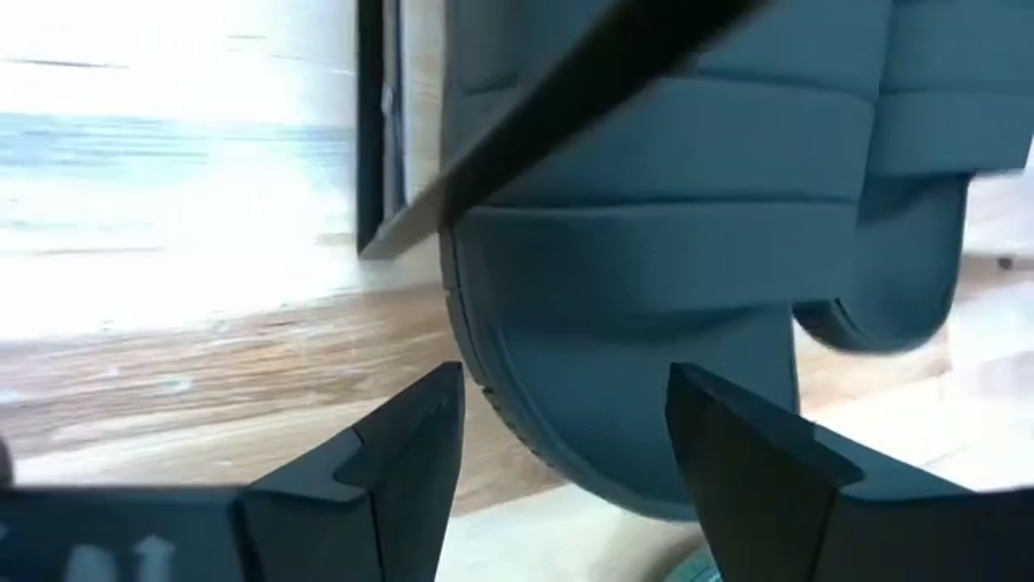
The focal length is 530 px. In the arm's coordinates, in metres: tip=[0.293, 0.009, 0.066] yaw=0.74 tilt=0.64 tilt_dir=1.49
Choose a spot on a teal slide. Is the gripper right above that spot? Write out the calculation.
Teal slide: pixel (752, 204)
Spot straight below the gripper: (544, 383)
Offset right in the image ≈ 0.032 m
Offset up in the image ≈ 0.038 m
Image right, in the arm's axes = (cos(yaw), sin(yaw)) = (cos(0.74), sin(0.74)) = (0.738, 0.674)
Image up, in the arm's axes = (-sin(yaw), cos(yaw)) = (-0.674, 0.738)
Move = offset right × image right + offset up × image up = 0.032 × (0.738, 0.674) + 0.038 × (-0.674, 0.738) = (-0.002, 0.050) m
New position = tip + move = (0.293, 0.009) + (-0.002, 0.050) = (0.291, 0.059) m
Distance to move = √((-0.002)² + 0.050²) = 0.050 m
Lined up (within 0.02 m)? 0.050 ≥ 0.02, so no
